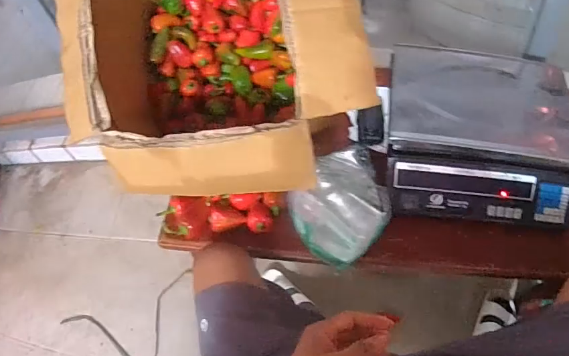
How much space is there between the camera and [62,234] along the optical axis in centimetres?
135.0

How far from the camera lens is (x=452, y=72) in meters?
0.690

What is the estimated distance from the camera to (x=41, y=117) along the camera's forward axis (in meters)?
1.493

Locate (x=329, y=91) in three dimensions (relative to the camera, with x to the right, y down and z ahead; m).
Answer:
(0.053, -0.105, 0.493)

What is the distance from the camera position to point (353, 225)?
644 mm

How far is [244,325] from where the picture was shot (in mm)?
537

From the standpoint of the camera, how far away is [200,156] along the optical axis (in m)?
0.524

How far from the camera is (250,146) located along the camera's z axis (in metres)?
0.512

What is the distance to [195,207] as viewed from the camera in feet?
2.363

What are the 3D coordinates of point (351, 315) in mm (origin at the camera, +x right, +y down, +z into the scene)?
(72, 147, 423)

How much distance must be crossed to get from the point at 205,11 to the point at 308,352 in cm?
67.7

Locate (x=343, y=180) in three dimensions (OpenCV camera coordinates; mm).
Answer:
(98, 3, 678)

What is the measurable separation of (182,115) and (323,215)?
31.0 centimetres

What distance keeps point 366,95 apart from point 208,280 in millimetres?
351

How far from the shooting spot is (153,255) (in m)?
1.218
